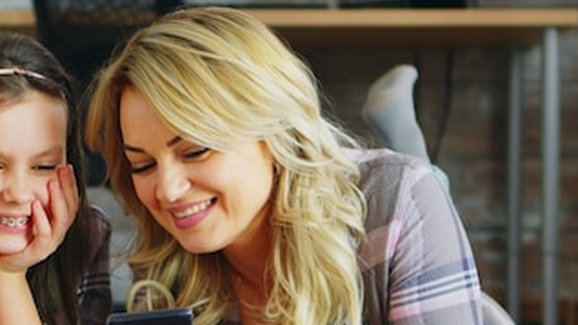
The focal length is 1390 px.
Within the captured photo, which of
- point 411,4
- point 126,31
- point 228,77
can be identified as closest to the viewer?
point 228,77

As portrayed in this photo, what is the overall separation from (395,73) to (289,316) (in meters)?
0.81

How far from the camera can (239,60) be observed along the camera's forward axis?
1.24 meters

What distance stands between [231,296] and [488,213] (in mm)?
2511

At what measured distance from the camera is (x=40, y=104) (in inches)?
53.5

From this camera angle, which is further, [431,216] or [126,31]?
[126,31]

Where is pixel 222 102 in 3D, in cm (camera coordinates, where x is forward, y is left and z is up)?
(121, 6, 5)

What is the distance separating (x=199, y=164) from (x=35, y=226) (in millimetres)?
209

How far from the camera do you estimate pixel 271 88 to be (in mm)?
1243

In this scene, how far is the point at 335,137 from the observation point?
140 cm

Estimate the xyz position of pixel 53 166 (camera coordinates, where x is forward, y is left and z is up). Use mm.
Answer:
(1359, 232, -3)

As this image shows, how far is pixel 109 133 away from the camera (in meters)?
1.32

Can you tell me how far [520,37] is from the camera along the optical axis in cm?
346

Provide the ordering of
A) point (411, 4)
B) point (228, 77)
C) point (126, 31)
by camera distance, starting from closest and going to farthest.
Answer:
point (228, 77) < point (126, 31) < point (411, 4)

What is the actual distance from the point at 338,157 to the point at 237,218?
12cm

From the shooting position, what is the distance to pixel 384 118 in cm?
184

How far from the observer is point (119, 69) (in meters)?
1.27

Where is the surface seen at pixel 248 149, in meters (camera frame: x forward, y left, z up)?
(1.24, 0.04, 0.01)

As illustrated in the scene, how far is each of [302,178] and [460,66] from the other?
2.57m

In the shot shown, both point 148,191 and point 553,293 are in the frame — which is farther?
point 553,293

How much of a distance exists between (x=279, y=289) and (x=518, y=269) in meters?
2.32

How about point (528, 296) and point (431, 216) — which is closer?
point (431, 216)

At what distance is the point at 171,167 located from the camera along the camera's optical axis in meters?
1.21
